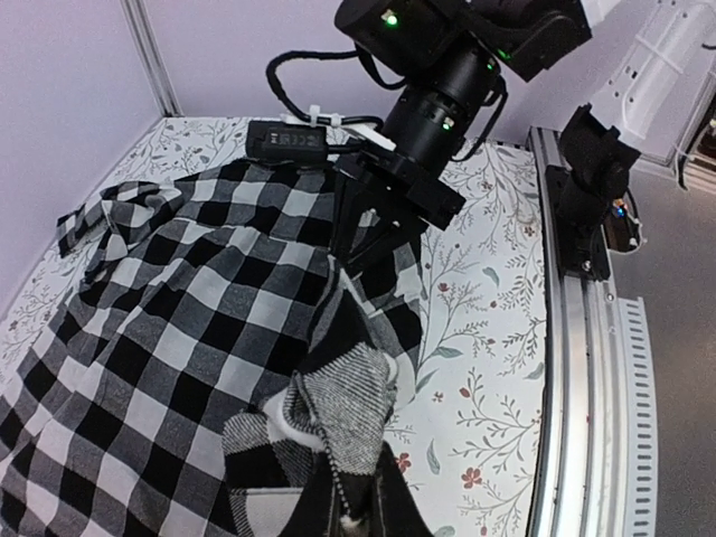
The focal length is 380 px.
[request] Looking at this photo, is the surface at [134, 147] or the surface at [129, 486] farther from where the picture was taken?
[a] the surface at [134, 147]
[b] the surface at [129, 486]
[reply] [a]
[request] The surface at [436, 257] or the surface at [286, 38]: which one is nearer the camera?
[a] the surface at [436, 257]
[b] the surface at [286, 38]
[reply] [a]
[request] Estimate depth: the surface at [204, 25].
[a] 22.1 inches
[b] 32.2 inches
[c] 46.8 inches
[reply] [a]
